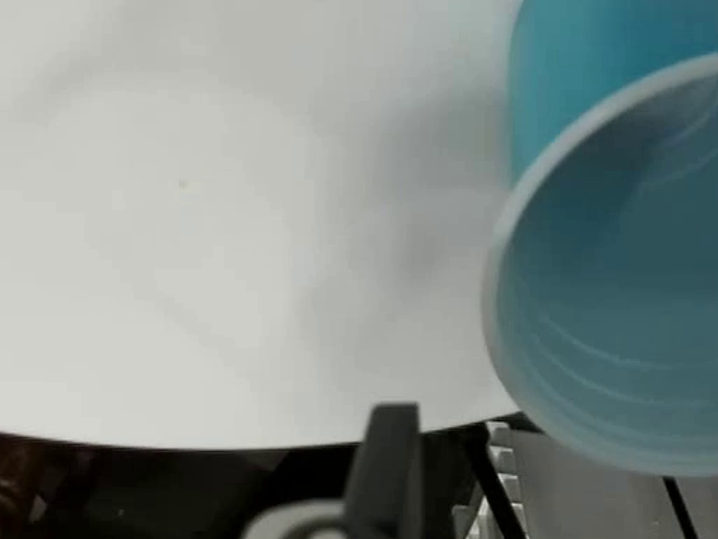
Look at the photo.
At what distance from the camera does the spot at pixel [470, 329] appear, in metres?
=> 0.336
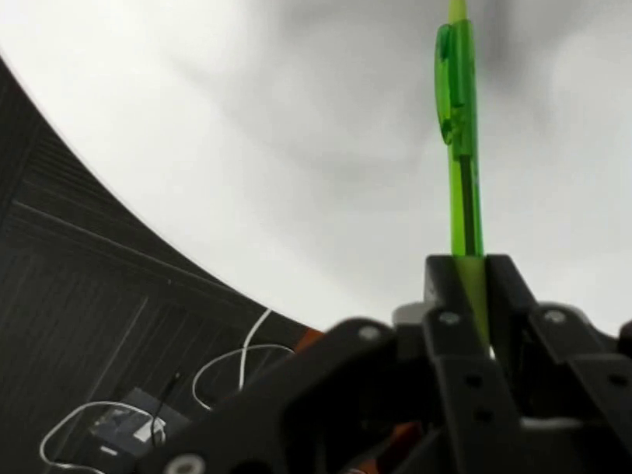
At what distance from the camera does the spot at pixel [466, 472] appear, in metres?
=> 0.073
